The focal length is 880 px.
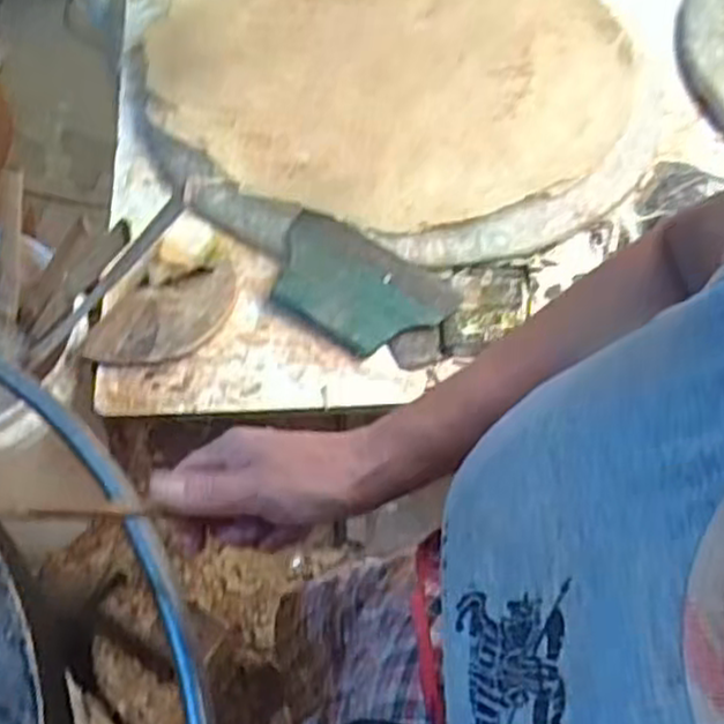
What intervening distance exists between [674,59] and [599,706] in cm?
107.0

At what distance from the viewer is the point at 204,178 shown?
97.4 centimetres

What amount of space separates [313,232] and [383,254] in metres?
0.078

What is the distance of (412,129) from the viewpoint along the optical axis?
1.046 metres

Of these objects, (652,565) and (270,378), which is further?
(270,378)

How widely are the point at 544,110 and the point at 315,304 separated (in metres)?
0.385

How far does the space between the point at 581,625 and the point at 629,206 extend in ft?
2.630

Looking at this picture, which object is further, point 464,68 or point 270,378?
point 464,68

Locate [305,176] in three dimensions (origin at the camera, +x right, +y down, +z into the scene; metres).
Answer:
(-0.063, -0.204, 0.962)

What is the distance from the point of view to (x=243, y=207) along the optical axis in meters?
0.943

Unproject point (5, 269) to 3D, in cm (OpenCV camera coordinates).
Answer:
(-40.2, -10.4, 96.8)

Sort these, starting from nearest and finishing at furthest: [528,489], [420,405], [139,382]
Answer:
[528,489]
[420,405]
[139,382]

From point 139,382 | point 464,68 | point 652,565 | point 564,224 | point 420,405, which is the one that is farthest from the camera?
point 464,68

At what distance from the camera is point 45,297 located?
0.907 meters

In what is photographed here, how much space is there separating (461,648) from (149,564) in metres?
0.344

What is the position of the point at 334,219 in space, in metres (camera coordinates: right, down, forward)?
(-0.030, -0.151, 0.931)

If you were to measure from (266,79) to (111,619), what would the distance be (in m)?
0.713

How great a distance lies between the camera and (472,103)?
1.020 m

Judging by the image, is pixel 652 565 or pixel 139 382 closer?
pixel 652 565

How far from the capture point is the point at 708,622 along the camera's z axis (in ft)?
0.791

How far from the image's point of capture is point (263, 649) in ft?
3.716

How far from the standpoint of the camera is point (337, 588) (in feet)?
2.496

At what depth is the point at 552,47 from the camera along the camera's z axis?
1126 millimetres
